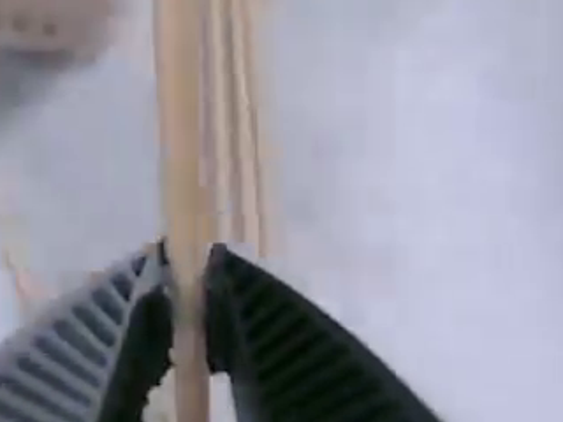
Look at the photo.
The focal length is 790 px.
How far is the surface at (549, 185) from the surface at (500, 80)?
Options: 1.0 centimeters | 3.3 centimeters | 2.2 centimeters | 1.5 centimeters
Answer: 3.3 centimeters
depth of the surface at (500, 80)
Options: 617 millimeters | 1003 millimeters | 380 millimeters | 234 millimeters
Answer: 234 millimeters
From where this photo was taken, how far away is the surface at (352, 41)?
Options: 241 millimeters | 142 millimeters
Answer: 241 millimeters
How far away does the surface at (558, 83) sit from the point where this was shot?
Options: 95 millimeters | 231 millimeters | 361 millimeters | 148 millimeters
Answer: 231 millimeters
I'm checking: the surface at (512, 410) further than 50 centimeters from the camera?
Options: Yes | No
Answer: No
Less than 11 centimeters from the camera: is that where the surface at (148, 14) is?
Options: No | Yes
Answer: No
